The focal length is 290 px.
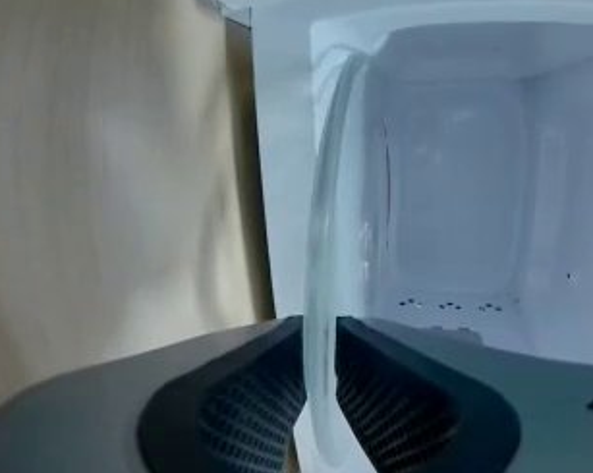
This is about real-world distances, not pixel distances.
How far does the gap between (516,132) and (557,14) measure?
0.264 meters

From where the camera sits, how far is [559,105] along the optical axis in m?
0.206

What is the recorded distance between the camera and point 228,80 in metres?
0.126

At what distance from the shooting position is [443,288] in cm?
37.6

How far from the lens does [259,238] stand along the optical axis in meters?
0.170

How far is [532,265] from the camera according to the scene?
0.955 feet

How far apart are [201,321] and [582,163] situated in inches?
13.03

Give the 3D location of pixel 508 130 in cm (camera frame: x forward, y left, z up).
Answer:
(27.5, -25.0, 11.6)

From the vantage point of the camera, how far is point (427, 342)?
8.4 centimetres

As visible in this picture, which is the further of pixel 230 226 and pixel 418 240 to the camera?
pixel 418 240

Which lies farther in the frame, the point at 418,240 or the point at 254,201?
the point at 418,240

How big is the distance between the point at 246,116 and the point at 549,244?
0.333 metres

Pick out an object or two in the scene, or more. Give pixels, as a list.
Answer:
- clear glass turntable plate (323,228)

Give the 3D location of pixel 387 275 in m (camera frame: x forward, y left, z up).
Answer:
(0.377, -0.118, -0.053)

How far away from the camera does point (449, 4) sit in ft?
0.248

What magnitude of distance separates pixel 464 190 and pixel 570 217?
128mm

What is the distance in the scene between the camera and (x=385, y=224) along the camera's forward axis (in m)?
0.352

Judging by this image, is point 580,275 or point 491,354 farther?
point 580,275
